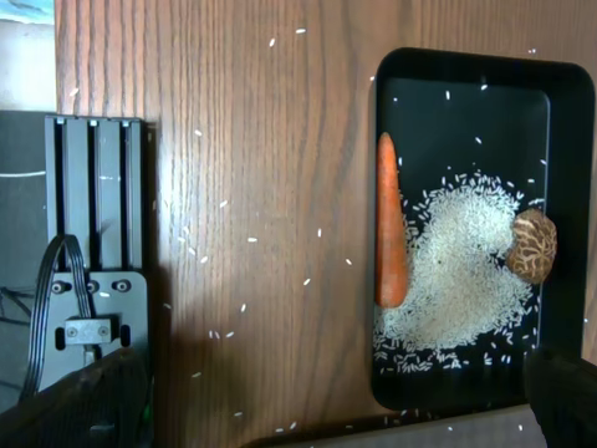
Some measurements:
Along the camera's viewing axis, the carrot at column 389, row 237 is 30.3 centimeters out.
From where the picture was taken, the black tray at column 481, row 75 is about 31.6 centimeters away.
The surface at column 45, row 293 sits 27.4 centimeters from the camera.
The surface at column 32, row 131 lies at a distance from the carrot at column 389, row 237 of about 27.2 centimeters.
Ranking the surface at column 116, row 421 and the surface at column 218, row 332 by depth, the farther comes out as the surface at column 218, row 332.
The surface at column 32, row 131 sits 30.9 centimeters from the camera.
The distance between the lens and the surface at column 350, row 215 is 32.6 centimeters.
